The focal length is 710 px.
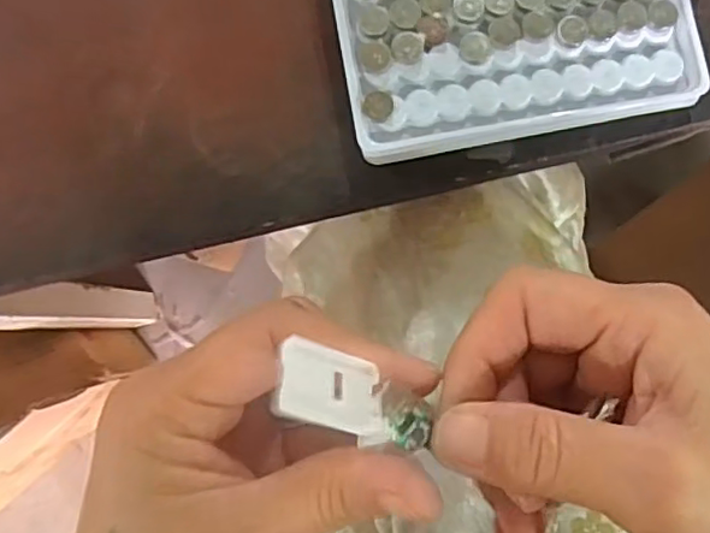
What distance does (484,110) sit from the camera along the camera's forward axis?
25.3cm

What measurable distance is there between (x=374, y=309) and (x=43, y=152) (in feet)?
0.466

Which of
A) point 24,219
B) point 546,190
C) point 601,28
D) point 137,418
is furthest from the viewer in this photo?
point 546,190

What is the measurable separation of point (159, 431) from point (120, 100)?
0.470ft

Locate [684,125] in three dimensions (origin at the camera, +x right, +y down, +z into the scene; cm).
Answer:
(12.9, -5.5, 26.1)

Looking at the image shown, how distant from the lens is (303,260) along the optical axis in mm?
358

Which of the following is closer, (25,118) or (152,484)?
(152,484)

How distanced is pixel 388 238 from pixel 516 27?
106 mm

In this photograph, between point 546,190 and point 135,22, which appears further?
point 546,190

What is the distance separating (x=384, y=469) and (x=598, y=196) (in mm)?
891

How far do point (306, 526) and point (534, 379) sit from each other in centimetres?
7.3

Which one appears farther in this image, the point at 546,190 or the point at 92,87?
the point at 546,190

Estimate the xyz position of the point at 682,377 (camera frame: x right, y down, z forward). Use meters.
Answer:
(0.083, 0.028, 0.172)

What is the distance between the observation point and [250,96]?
0.911 ft

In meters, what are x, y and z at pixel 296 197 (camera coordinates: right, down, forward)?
(-0.021, -0.026, 0.273)

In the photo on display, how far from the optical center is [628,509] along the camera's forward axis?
0.521 ft

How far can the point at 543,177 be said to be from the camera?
0.350 meters

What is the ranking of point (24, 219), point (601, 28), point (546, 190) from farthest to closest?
point (546, 190) → point (24, 219) → point (601, 28)

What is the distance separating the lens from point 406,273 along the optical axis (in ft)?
1.006

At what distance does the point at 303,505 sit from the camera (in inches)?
7.32

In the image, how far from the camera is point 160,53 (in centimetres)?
28.1

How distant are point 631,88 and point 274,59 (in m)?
0.136

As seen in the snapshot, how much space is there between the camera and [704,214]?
641mm
